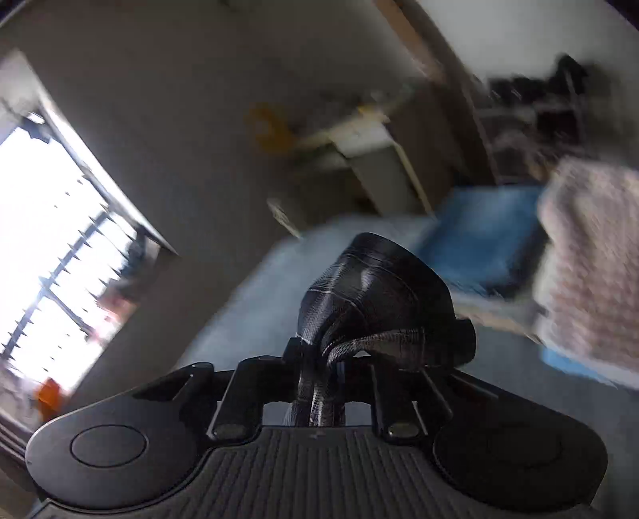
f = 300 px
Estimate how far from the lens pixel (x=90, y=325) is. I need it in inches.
That's 62 in.
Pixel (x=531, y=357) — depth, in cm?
It's 29 cm away.
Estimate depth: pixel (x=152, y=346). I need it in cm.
It's roughly 129 cm from the lens.
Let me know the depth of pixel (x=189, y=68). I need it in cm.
119 cm, roughly.
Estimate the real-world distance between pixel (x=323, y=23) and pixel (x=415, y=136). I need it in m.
Approximately 0.82 m.
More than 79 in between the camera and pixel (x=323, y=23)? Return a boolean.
false
